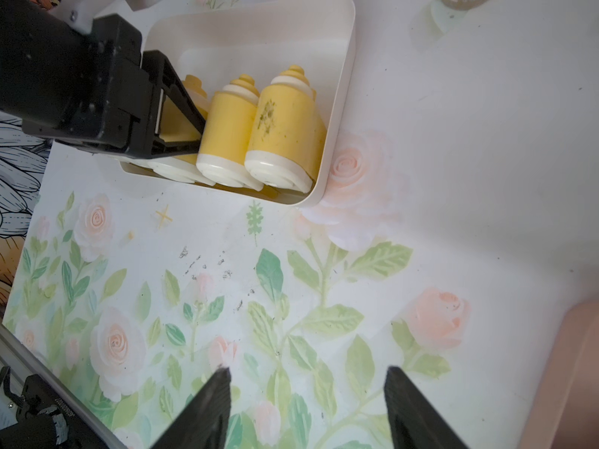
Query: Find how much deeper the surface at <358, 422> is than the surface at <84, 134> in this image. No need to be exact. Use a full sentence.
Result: The offset in depth of the surface at <358, 422> relative to the surface at <84, 134> is 61 millimeters.
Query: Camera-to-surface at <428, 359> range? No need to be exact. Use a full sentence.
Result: The depth at the surface at <428, 359> is 200 millimeters.
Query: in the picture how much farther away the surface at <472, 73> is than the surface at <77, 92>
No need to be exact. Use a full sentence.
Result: From the camera, the surface at <472, 73> is more distant than the surface at <77, 92> by 60 millimeters.
